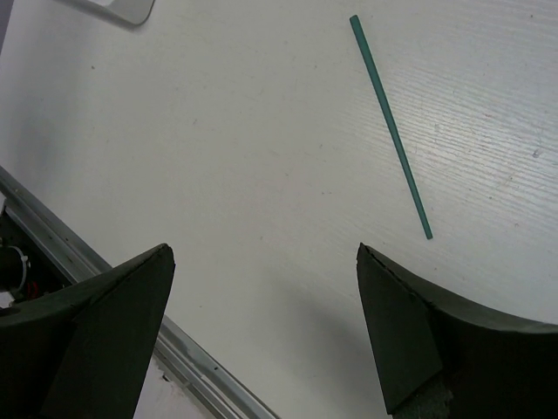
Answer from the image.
Operator: depth of the spot at x=349, y=401
[1] 130 millimeters
[2] 276 millimeters
Robot: 2
Operator: Let me know the depth of the spot at x=540, y=31.
[1] 350 millimeters
[2] 222 millimeters
Robot: 2
Operator: Find the distance between the spot at x=104, y=284 and the camera.
[1] 248 millimeters
[2] 154 millimeters
[3] 60 millimeters
[4] 96 millimeters
Robot: 4
Operator: Tell me how far it is between the spot at x=104, y=284 and the spot at x=347, y=171.
[1] 789 millimeters
[2] 417 millimeters
[3] 116 millimeters
[4] 220 millimeters
Robot: 4
Operator: Find the distance between the spot at x=183, y=113 and the spot at x=349, y=401.
[1] 699 millimeters
[2] 320 millimeters
Robot: 2
Operator: Depth reading at the spot at x=183, y=113?
[1] 1010 millimeters
[2] 367 millimeters
[3] 1676 millimeters
[4] 609 millimeters
Robot: 2
Operator: Which sits in front relative to the camera, the spot at x=21, y=340 or the spot at x=418, y=144?
[1] the spot at x=21, y=340
[2] the spot at x=418, y=144
Robot: 1
